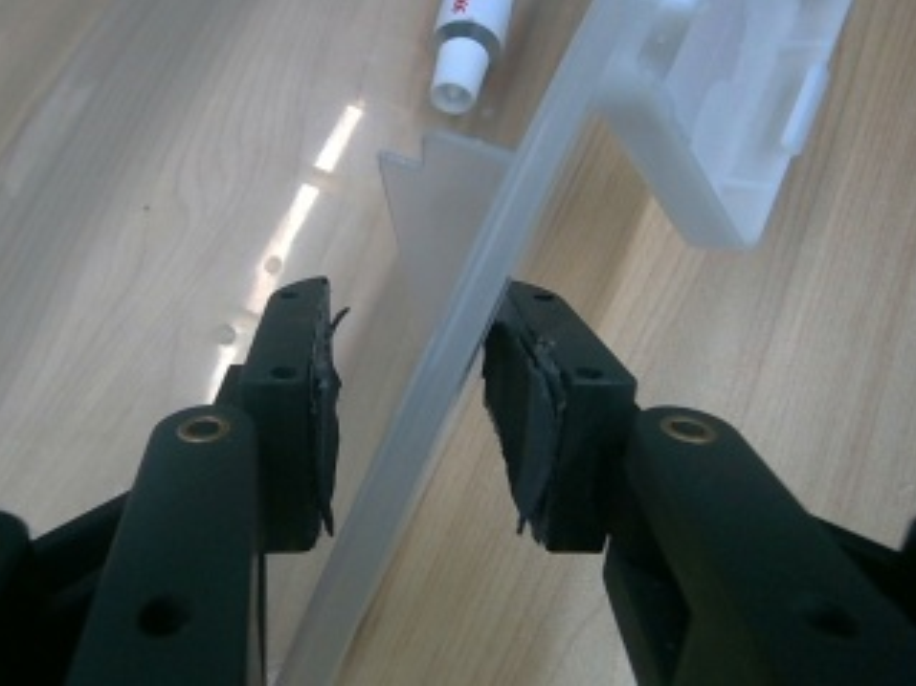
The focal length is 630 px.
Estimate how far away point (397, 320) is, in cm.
17.6
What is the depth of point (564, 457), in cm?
7.8
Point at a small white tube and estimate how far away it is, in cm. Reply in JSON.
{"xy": [455, 84], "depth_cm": 17.5}
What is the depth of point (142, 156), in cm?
20.4
